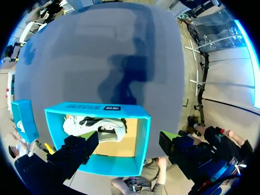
> Tell me the distance from the camera to the spot at (x=78, y=93).
a) 40.0in
b) 13.2in
c) 23.0in
d) 7.6in
b)
> Using depth, how far is the spot at (x=132, y=36) from the spot at (x=71, y=87)?
a) 29.7in
b) 14.4in
c) 61.5in
b)
> what is distance of the spot at (x=159, y=38) to the camera
a) 19.8in
b) 8.4in
c) 12.9in
d) 30.4in
c)
> Guess how far the spot at (x=135, y=167) is from the lens.
a) 24.0in
b) 3.5in
c) 12.6in
d) 6.6in
c)
